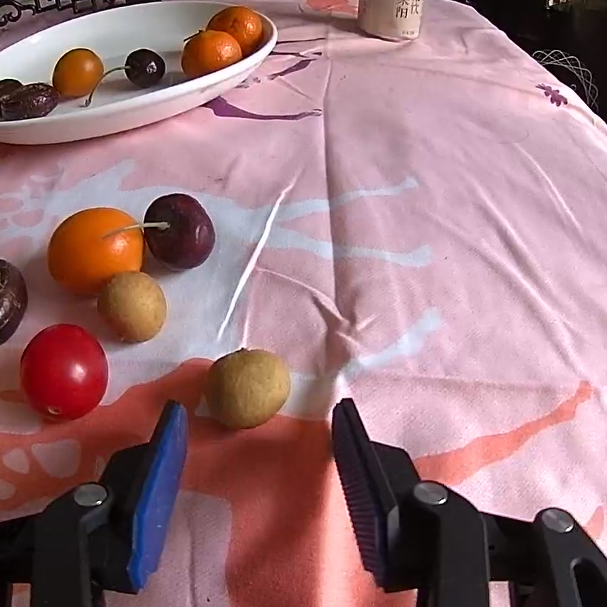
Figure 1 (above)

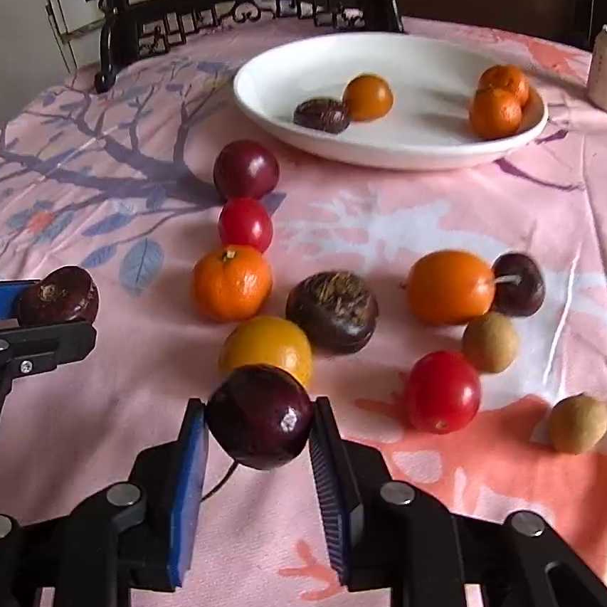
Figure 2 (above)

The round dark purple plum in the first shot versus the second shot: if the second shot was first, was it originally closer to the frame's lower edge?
yes
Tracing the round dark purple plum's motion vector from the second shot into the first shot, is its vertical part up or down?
up
